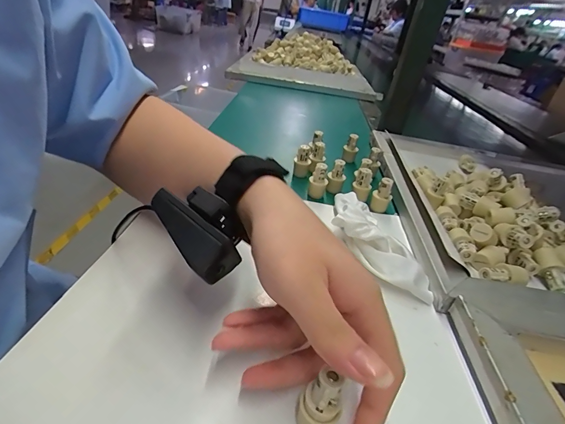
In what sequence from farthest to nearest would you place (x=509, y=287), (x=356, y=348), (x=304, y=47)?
(x=304, y=47) > (x=509, y=287) > (x=356, y=348)

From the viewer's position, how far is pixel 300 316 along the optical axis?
0.562 ft

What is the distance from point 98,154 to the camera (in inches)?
11.99

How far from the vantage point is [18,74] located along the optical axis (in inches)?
7.55

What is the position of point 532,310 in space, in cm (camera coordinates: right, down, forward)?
(20.0, 7.9, 27.0)

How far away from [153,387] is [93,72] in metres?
0.232

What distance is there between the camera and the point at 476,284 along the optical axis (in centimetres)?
29.7

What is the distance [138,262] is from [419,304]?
0.801 ft

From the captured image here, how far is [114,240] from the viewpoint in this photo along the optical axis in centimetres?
31.2

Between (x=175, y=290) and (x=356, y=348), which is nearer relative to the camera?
(x=356, y=348)

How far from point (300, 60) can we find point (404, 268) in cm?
88.4

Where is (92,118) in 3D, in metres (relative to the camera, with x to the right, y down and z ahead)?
(-0.149, -0.073, 0.266)

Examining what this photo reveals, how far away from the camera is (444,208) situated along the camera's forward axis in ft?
1.334

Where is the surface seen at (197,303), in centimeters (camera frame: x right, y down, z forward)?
(-6.5, 7.0, 26.1)

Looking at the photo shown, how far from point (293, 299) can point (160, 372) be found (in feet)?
0.341

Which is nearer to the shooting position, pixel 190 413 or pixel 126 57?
pixel 190 413

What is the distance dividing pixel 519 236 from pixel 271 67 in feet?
2.816

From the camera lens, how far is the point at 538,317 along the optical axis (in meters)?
0.263

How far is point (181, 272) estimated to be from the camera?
0.946 ft

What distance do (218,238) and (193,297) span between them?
0.275 feet

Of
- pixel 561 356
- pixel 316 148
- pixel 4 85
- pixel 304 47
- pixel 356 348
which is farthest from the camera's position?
pixel 304 47

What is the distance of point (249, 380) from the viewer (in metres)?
0.201
